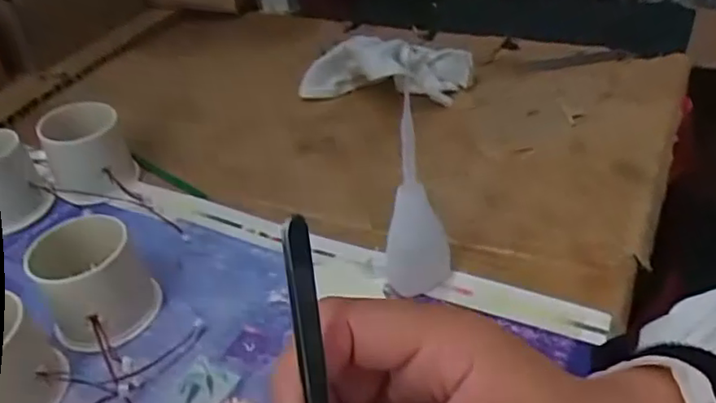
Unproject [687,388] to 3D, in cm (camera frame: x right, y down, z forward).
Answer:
(11.2, 6.4, 20.8)

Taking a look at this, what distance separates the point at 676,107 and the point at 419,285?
0.259 meters

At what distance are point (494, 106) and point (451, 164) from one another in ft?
0.294

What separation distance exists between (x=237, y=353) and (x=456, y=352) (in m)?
0.166

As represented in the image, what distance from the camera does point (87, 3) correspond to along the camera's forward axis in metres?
0.684

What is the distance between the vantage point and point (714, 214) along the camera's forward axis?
4.548 feet

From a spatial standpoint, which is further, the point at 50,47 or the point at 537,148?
the point at 50,47

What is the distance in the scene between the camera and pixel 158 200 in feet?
1.333

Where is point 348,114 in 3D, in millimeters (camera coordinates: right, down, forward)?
(-7, -69, 489)

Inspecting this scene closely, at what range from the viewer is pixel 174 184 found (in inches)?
16.76

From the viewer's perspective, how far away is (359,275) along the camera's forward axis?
1.139 feet

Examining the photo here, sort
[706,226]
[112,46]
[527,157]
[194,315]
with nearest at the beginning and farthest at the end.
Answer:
[194,315]
[527,157]
[112,46]
[706,226]

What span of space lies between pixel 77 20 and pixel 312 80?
1.197ft

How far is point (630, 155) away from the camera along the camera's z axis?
1.339 ft

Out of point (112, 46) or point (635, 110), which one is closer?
point (635, 110)

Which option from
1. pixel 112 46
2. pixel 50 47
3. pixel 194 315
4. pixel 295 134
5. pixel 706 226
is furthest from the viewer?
pixel 706 226

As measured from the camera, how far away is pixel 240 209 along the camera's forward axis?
15.82 inches

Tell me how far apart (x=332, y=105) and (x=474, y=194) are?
168 millimetres

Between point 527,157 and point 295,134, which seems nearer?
point 527,157

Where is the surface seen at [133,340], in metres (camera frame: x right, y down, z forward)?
(-0.117, 0.073, 0.320)

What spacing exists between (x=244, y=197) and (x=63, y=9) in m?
0.431

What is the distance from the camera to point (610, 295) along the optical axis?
0.314 metres

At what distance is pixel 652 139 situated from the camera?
0.421m
